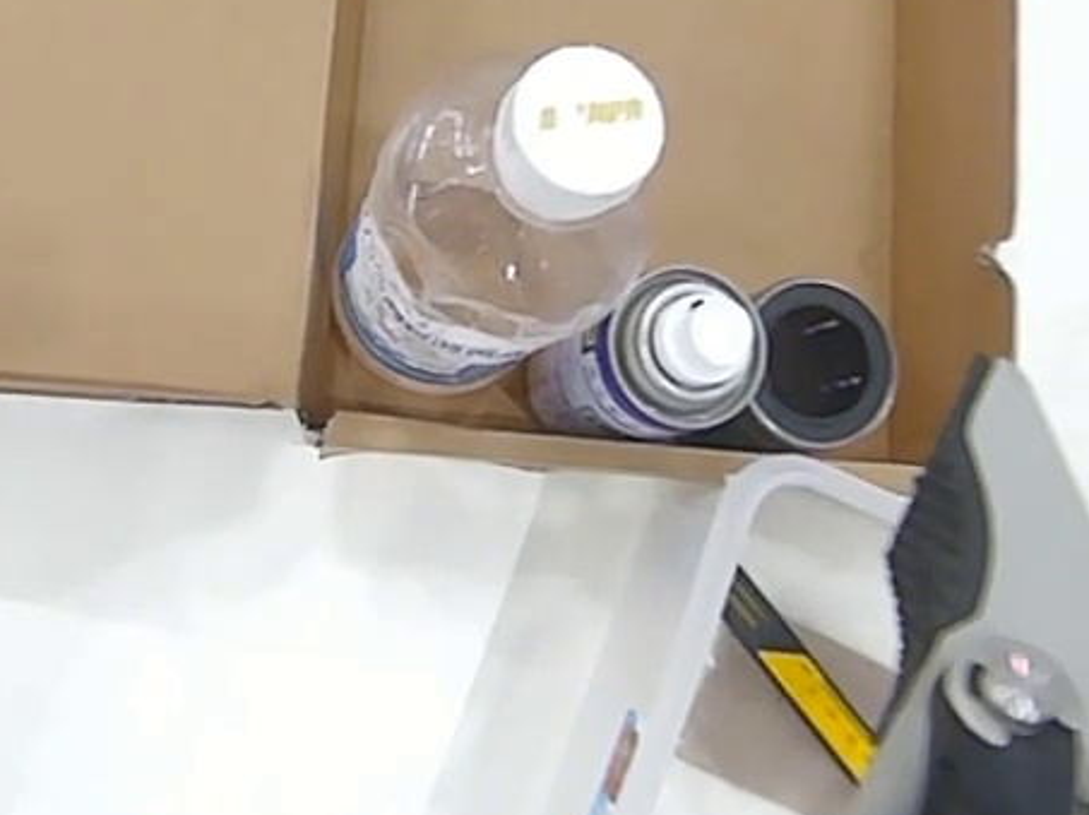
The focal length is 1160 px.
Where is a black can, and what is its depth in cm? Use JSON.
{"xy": [823, 357], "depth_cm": 34.1}
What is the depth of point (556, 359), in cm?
33.6
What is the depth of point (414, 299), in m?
0.274
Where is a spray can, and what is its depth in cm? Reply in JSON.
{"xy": [671, 330], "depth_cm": 29.3}
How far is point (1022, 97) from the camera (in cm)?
44.3
